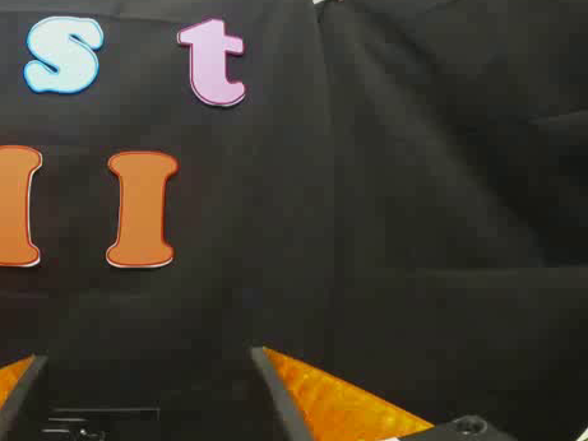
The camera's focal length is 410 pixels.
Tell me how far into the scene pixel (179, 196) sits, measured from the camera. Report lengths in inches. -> approximately 38.0 in
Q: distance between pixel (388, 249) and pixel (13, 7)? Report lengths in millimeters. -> approximately 1238 mm
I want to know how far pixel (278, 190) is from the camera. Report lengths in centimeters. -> approximately 110.0 cm
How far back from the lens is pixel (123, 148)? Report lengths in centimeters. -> approximately 89.5 cm
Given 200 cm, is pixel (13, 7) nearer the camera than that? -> yes
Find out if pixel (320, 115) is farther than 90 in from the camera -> no
